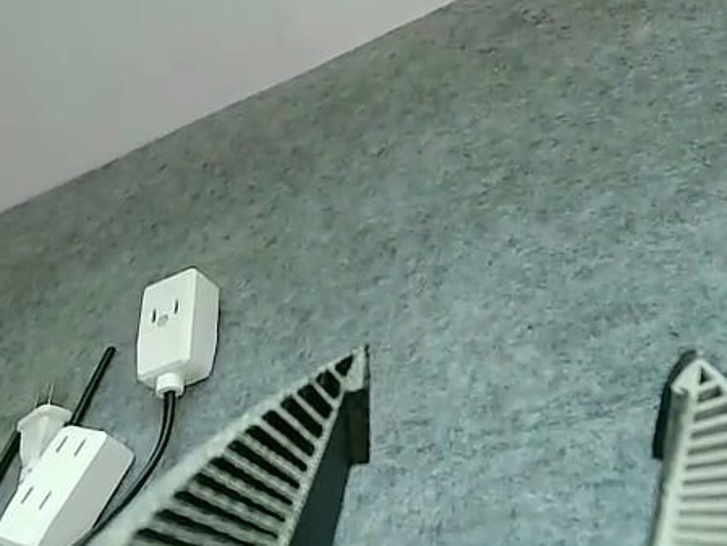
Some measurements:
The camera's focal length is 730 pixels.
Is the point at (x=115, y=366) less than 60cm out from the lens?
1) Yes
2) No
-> 1)
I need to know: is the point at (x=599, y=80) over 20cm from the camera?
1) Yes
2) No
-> 1)
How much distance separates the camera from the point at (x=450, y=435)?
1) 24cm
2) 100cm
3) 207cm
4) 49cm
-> 1)
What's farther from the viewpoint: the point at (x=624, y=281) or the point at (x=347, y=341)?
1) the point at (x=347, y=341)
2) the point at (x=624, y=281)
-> 1)
